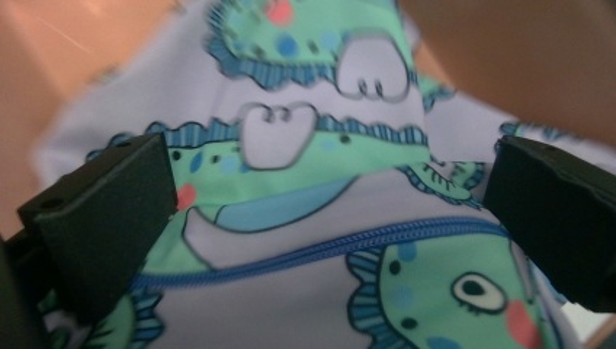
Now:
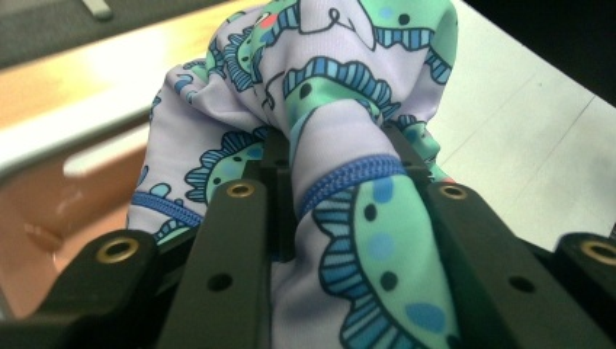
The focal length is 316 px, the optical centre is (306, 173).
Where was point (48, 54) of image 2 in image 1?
out of view
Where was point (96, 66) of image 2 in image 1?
out of view
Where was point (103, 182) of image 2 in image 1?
out of view
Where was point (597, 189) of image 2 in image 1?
out of view
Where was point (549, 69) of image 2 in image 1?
out of view
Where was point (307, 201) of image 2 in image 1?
moved
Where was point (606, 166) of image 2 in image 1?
out of view
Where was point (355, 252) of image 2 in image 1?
moved
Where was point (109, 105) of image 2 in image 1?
out of view
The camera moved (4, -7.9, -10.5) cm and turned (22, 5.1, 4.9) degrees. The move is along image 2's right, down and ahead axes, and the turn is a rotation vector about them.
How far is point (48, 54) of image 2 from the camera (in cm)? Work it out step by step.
In image 1: out of view, so can't triangulate
Depth by eye ≈ 120.8 cm
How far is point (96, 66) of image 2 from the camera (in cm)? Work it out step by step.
In image 1: out of view, so can't triangulate
Depth by eye ≈ 38.6 cm
